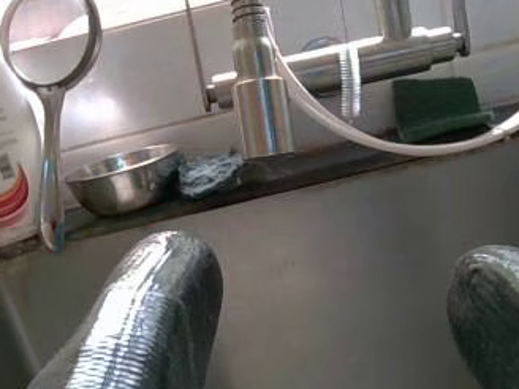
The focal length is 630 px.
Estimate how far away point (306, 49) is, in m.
0.470
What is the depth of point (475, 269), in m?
0.094
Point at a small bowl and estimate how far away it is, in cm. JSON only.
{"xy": [130, 181], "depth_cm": 44.1}
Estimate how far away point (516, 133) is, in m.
0.446
